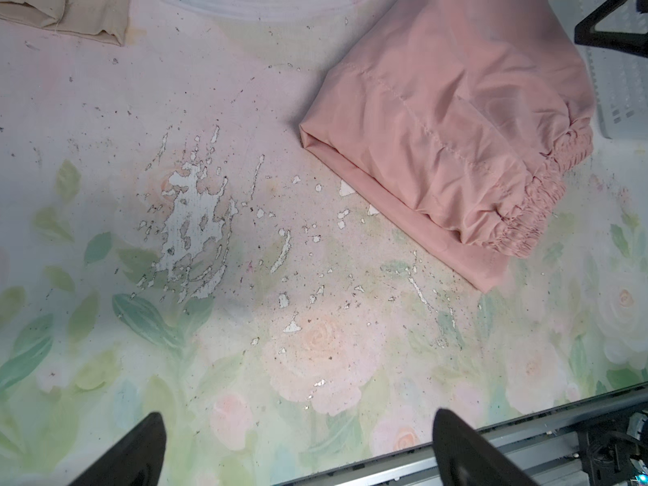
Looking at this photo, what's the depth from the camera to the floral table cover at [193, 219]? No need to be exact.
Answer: Looks like 225 mm.
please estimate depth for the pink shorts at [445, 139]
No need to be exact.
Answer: The camera is 295 mm from the pink shorts at [445, 139].
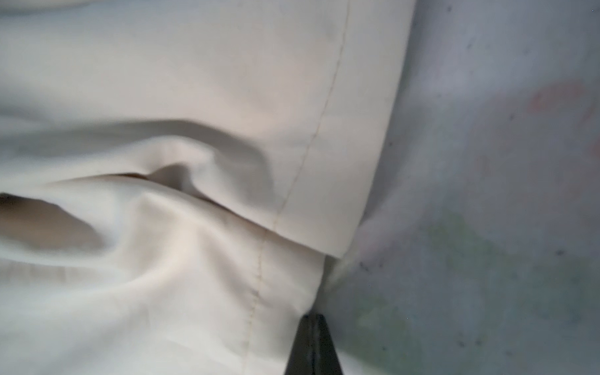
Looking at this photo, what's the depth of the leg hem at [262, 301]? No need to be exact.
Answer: Looks like 93 mm.
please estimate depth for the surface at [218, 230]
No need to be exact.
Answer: The camera is 88 mm from the surface at [218, 230].
